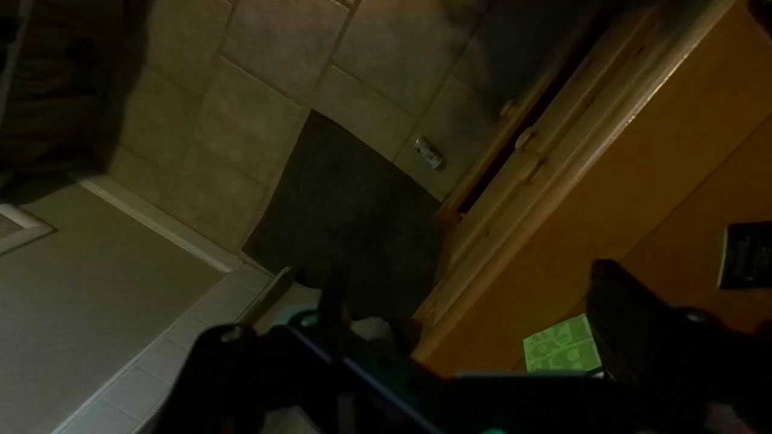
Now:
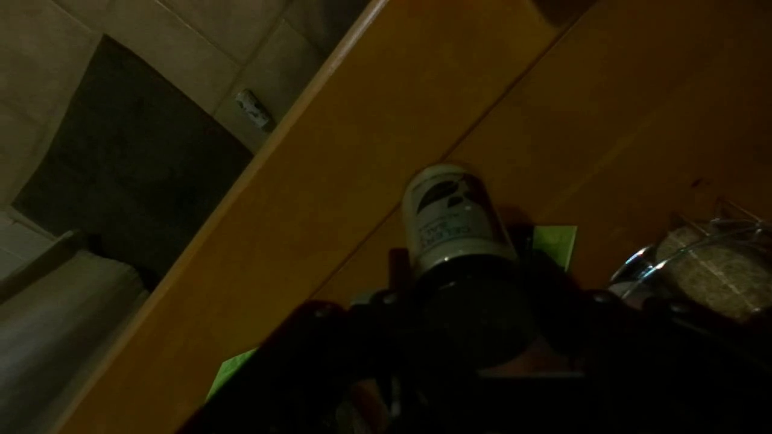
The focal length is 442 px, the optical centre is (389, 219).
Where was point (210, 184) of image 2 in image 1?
[392, 221]
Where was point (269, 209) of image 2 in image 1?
[570, 221]
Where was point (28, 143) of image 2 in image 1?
[255, 201]
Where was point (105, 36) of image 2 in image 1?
[312, 111]
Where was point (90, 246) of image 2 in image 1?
[297, 279]
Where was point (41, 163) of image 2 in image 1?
[264, 215]
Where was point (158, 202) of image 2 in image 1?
[350, 240]
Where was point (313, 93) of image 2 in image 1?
[611, 137]
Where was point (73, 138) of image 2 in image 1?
[287, 193]
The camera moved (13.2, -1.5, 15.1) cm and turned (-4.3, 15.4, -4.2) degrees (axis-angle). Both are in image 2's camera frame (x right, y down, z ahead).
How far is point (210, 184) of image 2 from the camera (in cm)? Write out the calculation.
In image 1: (392, 221)
Lens distortion: small
Corrected for the turn = (392, 221) rotated by (4.3, -15.4, 4.2) degrees = (271, 183)
Shift in x = 271 − 210 = 61 px
Pixels from centre = 271 − 389 = -118 px
Depth = (focal length × move right − pixels from centre × move ahead) ÷ shift = (442 × 13.2 − (-118) × 15.1) ÷ 61 = (5834.4 − (-1781.8)) ÷ 61 = 7616.2 ÷ 61 = 124.9 cm
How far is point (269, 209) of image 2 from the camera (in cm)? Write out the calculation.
In image 1: (570, 221)
Lens distortion: small
Corrected for the turn = (570, 221) rotated by (4.3, -15.4, 4.2) degrees = (443, 197)
Shift in x = 443 − 269 = 174 px
Pixels from centre = 443 − 389 = 54 px
Depth = (focal length × move right − pixels from centre × move ahead) ÷ shift = (442 × 13.2 − 54 × 15.1) ÷ 174 = (5834.4 − 815.4) ÷ 174 = 5019 ÷ 174 = 28.8 cm
